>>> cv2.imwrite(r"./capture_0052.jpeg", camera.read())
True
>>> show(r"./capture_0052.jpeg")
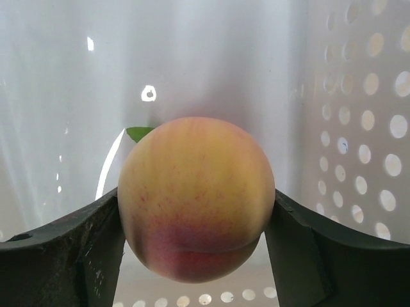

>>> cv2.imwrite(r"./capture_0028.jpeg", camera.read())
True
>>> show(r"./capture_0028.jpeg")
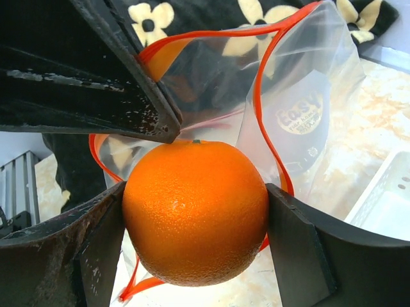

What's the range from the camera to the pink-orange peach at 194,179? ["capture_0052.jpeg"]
About 93 millimeters.

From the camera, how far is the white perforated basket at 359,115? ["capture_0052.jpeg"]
About 111 millimeters.

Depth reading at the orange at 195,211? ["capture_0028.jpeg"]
About 101 millimeters.

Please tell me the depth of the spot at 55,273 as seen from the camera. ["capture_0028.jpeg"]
About 72 millimeters.

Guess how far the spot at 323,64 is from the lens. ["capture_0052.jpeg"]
About 132 millimeters.

